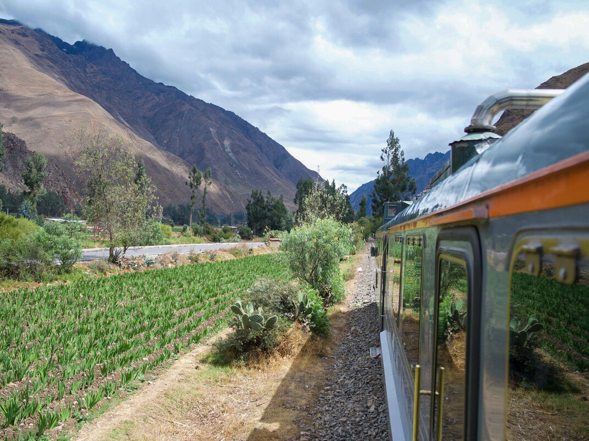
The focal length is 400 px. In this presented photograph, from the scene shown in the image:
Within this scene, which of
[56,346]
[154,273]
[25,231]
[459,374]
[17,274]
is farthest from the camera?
[25,231]

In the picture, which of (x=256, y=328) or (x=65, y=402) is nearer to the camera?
(x=65, y=402)

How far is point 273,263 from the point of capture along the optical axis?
2400 cm

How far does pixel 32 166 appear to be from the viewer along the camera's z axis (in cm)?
4521

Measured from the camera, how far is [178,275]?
17128 millimetres

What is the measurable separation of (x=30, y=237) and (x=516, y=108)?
55.6 feet

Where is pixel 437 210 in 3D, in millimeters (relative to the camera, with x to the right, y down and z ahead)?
(895, -64, 2523)

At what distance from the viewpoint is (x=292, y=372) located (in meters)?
7.63

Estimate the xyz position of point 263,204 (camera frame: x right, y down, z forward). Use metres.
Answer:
(-5.08, -2.67, 66.32)

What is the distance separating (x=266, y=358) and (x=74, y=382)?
347cm

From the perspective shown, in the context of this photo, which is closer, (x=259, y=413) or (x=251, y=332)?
(x=259, y=413)

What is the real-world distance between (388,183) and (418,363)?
45.5 meters

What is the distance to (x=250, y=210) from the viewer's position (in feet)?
215

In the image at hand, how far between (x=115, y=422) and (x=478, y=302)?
5.34 metres

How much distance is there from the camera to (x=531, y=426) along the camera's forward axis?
1.22 m

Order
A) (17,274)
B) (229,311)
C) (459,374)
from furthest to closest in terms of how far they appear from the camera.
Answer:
(17,274), (229,311), (459,374)

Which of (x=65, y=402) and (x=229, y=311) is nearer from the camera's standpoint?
(x=65, y=402)

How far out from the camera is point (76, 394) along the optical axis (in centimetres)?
576

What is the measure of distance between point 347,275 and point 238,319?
1255 centimetres

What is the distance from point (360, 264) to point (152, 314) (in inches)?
798

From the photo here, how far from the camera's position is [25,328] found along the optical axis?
8.64 metres

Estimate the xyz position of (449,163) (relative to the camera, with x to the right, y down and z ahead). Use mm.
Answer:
(1540, -563, 4015)

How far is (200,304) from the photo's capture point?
40.8 ft
